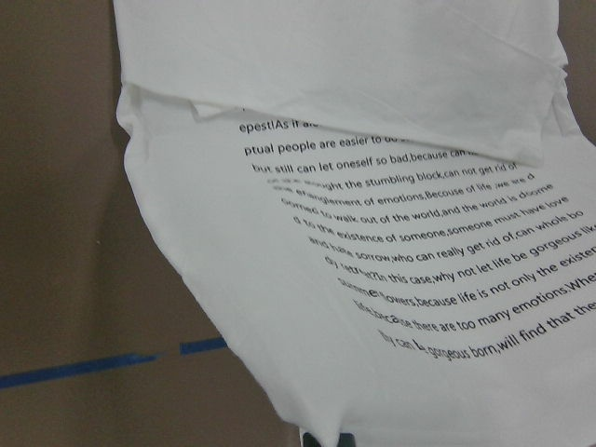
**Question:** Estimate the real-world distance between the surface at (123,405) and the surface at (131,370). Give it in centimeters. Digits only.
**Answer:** 2.9

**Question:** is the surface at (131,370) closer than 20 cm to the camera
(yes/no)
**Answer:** No.

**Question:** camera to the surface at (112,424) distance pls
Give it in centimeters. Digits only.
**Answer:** 34.6

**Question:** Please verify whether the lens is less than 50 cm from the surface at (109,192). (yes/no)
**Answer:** Yes.

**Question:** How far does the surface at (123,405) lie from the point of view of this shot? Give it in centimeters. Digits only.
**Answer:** 34.7

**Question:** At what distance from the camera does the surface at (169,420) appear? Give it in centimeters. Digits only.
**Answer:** 35.9

